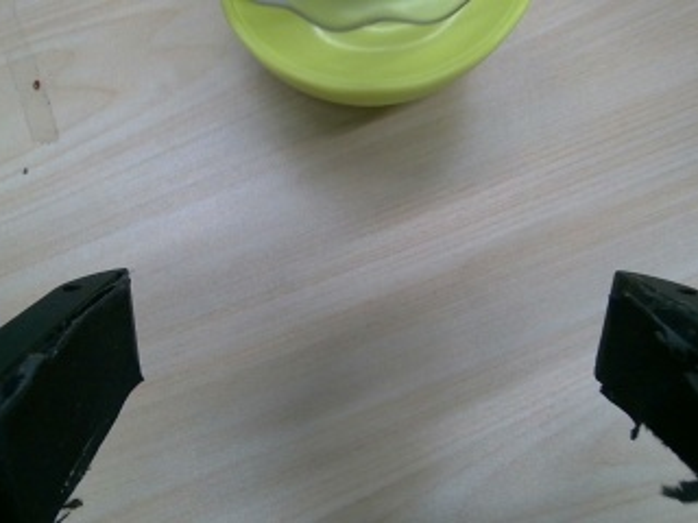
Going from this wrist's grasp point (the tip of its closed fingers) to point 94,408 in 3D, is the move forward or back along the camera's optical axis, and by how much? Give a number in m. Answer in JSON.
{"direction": "back", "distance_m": 0.040}

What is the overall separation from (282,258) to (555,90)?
0.354 feet

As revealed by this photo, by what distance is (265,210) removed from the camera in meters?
0.155

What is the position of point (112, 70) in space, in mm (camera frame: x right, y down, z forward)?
(-84, -68, 163)

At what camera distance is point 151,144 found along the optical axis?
15.8 cm

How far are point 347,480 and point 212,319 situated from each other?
0.064 meters

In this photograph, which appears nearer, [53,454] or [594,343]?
[53,454]

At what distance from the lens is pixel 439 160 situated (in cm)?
15.9

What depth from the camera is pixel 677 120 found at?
0.162 metres

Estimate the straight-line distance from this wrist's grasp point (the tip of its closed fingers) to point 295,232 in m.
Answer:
0.048

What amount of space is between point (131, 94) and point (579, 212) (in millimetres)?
156

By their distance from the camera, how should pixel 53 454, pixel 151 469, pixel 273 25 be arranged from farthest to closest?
pixel 151 469 → pixel 273 25 → pixel 53 454

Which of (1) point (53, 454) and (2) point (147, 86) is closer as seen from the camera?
(1) point (53, 454)

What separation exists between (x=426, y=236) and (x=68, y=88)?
13.5 centimetres

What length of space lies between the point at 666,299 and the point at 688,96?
121mm

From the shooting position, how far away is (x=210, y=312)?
148 mm

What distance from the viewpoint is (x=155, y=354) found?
0.146 metres

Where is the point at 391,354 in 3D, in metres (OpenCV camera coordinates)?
(0.013, 0.029, 0.147)

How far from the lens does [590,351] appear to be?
148 millimetres

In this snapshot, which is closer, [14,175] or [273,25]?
[273,25]

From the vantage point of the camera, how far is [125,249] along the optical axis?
0.152 meters

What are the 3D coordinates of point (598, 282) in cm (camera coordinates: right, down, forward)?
(7.8, 0.6, 15.2)

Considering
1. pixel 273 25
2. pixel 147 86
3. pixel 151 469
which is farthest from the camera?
pixel 147 86

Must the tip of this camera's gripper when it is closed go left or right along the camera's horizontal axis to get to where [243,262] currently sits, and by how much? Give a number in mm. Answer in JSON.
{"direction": "left", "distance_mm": 38}

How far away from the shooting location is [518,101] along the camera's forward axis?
0.162 m

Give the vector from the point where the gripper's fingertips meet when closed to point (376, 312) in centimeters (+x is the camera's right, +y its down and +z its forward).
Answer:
(0.5, 0.9, 3.6)

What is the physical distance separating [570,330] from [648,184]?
5.5cm
